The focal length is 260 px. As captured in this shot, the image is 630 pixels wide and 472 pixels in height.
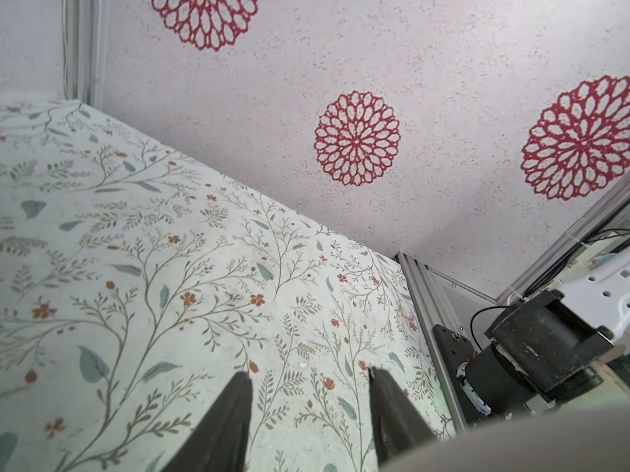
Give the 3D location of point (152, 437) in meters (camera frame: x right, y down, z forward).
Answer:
(-0.106, 0.124, 0.176)

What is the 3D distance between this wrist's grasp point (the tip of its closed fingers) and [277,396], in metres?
0.021

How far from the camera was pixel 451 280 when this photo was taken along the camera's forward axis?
2.012ft

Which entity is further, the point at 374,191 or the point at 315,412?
the point at 374,191

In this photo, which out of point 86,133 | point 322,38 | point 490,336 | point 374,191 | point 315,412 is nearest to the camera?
point 315,412

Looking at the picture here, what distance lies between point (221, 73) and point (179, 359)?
19.30 inches

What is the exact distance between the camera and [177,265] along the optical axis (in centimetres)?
29.2

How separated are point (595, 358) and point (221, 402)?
0.342 m

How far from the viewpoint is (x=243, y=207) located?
0.445m

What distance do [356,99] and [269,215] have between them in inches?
10.45

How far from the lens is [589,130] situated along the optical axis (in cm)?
47.3

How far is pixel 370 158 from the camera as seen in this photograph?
0.541 meters

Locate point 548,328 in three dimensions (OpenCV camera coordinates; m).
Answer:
(0.240, 0.089, 0.271)

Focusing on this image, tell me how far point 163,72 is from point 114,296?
1.532ft

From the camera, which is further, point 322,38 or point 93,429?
point 322,38

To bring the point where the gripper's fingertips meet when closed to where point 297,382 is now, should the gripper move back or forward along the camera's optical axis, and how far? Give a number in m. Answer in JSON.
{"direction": "forward", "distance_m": 0.155}

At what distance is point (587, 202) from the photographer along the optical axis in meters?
0.524

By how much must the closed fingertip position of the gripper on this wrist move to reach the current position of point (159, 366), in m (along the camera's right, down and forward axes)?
(-0.123, 0.046, 0.114)

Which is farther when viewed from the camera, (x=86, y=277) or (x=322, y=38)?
(x=322, y=38)

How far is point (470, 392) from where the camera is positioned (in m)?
0.326

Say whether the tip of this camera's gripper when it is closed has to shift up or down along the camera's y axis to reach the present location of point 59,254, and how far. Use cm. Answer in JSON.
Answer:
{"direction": "up", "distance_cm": 3.4}

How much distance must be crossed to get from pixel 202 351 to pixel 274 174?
40.6 centimetres

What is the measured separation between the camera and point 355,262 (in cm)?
47.9

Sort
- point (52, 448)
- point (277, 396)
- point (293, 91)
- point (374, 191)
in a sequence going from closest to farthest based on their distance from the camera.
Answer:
1. point (277, 396)
2. point (52, 448)
3. point (293, 91)
4. point (374, 191)

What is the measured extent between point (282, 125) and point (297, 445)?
491 millimetres

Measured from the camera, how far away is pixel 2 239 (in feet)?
0.753

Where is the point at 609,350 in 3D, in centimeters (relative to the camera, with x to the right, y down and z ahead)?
(27.3, 9.9, 24.4)
